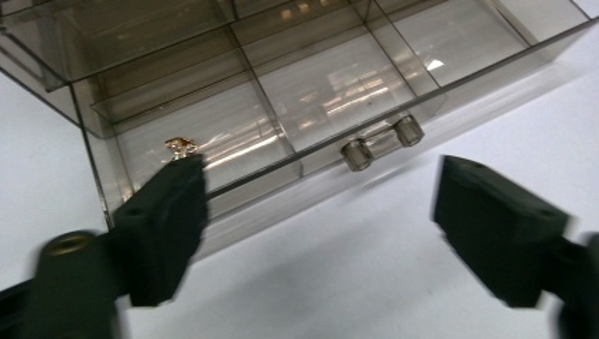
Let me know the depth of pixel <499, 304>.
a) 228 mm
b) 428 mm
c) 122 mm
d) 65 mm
c
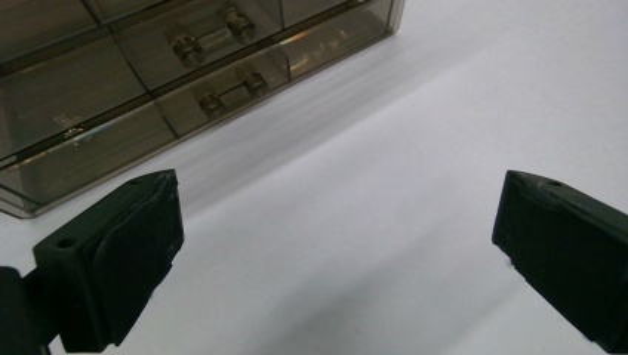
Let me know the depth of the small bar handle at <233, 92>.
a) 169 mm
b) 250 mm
a
